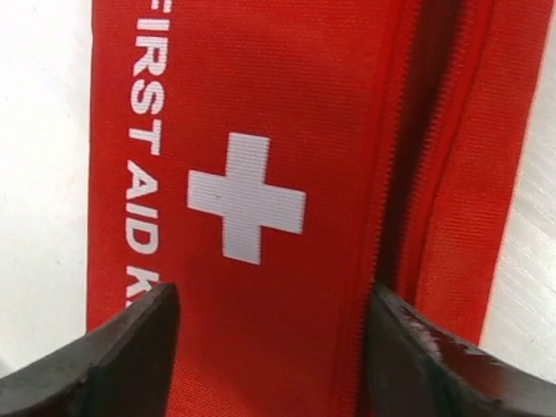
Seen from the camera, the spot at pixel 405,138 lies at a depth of 12.5 centimeters.
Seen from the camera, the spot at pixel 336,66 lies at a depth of 12.4 centimeters.
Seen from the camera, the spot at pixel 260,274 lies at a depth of 14.2 centimeters.
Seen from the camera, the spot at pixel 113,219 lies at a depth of 16.3 centimeters.
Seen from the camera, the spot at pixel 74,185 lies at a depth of 19.7 centimeters.
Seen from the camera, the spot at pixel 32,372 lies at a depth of 8.4 centimeters.
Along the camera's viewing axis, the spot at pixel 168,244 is 15.4 centimeters out.
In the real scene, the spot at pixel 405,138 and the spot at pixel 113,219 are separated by 9.3 centimeters, point to point.
